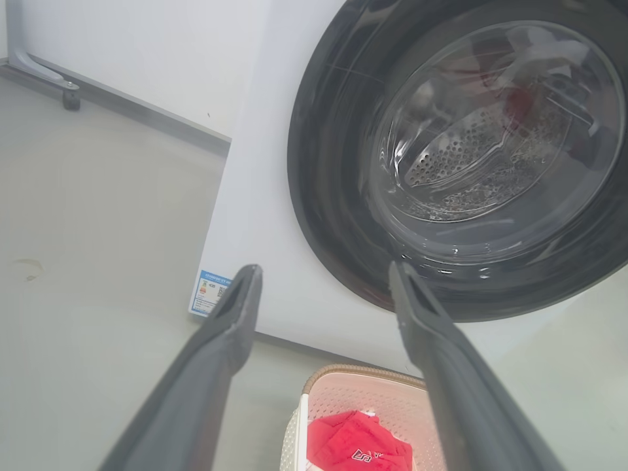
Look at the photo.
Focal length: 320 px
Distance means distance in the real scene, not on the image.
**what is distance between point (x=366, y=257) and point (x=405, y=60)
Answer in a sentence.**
The direct distance between point (x=366, y=257) and point (x=405, y=60) works out to 0.242 m.

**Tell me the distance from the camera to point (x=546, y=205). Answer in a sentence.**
The range from the camera to point (x=546, y=205) is 0.413 m.

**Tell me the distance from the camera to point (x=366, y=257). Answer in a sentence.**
The camera's distance to point (x=366, y=257) comes out to 0.445 m.

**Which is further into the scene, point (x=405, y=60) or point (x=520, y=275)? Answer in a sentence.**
For point (x=405, y=60) versus point (x=520, y=275), the deeper object is point (x=520, y=275).

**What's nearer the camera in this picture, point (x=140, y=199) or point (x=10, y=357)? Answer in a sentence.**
Of the two, point (x=140, y=199) and point (x=10, y=357), the one nearest the camera is point (x=10, y=357).

